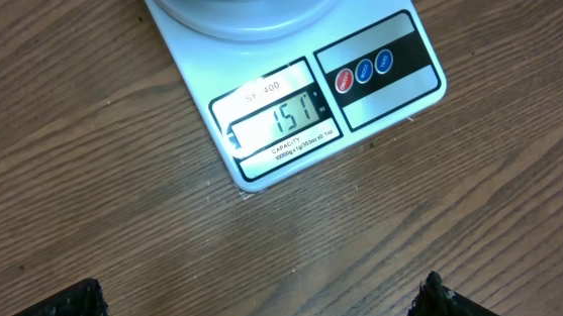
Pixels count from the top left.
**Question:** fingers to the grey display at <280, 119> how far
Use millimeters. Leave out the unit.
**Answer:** 131

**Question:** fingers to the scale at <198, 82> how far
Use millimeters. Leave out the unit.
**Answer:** 150

